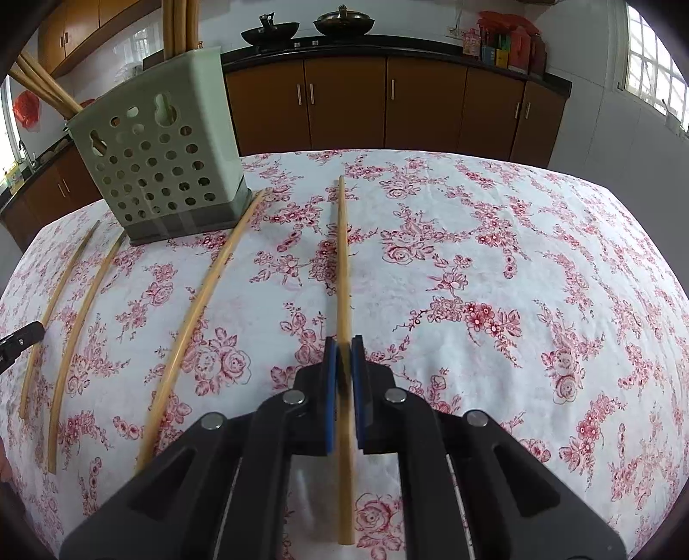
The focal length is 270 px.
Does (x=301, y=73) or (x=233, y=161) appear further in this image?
(x=301, y=73)

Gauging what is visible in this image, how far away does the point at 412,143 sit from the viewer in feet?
3.989

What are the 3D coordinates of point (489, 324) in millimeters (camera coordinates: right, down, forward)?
(84, 25, 135)

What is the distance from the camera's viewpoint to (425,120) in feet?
3.645

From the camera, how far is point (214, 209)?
184 mm

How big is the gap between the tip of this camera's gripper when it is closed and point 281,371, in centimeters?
3.3

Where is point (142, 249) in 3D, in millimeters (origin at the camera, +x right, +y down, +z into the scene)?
(-183, -29, 188)

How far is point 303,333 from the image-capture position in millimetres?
136

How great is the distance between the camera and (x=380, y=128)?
114.7 cm

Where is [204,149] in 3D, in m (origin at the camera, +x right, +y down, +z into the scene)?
(-0.093, -0.088, 0.144)

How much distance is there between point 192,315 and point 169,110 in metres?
0.132

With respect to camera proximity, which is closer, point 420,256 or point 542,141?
point 420,256

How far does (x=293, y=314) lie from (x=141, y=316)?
4.36 inches

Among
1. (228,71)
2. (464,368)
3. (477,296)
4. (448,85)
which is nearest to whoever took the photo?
(464,368)

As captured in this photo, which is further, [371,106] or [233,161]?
[371,106]

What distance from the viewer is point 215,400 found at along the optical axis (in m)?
0.111

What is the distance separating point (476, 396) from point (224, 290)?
0.156 meters

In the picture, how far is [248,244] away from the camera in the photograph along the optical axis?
182 millimetres

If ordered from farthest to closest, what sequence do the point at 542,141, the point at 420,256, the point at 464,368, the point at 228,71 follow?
the point at 542,141
the point at 228,71
the point at 420,256
the point at 464,368

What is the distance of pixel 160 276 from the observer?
0.542 feet

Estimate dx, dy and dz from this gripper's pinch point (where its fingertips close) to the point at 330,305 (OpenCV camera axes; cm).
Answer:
(-0.9, -2.3, 1.8)

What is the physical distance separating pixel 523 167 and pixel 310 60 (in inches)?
42.22

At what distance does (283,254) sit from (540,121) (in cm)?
172.2

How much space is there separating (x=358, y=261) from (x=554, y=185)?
1.053 ft

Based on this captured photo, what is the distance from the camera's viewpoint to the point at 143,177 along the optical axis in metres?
0.146

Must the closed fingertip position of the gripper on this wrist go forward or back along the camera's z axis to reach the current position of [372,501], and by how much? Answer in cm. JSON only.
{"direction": "back", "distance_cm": 4.8}

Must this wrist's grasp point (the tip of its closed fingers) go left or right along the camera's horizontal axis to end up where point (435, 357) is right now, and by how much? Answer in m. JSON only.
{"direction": "right", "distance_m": 0.045}
